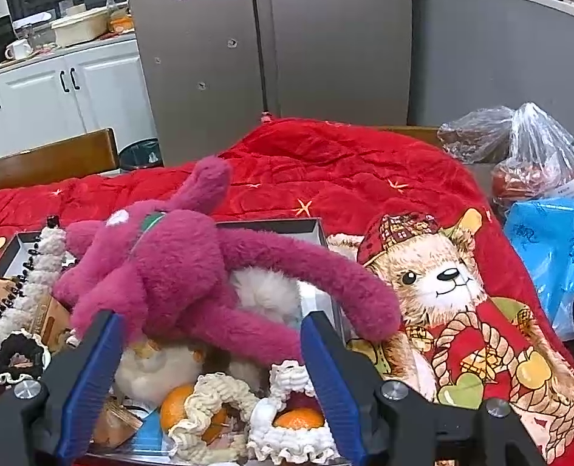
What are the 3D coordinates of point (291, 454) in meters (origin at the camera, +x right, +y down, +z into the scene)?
(0.007, 0.108, 0.160)

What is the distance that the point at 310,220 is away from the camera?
0.33m

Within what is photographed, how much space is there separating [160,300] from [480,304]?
239mm

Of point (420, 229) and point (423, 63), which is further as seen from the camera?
point (423, 63)

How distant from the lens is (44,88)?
1380mm

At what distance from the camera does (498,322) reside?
0.25 metres

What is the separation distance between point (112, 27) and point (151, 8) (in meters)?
0.70

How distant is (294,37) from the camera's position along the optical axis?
3.413 ft

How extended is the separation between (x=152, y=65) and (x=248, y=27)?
33.2 centimetres

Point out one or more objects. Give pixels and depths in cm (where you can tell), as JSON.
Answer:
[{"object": "magenta plush toy", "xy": [169, 276], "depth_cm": 18.7}, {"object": "dark tray", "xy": [277, 226]}, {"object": "blue pouch", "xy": [563, 252]}]

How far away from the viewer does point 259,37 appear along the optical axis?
3.404 ft

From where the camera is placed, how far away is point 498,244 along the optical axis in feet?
1.06

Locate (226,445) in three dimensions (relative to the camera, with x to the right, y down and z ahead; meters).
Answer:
(-0.031, 0.128, 0.198)

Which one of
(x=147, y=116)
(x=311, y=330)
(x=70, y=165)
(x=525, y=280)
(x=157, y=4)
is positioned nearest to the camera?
(x=311, y=330)

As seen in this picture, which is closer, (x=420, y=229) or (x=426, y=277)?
(x=426, y=277)

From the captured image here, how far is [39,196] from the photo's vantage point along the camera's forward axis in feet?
1.40

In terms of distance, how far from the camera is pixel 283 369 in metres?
0.20

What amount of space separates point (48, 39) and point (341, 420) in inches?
82.91
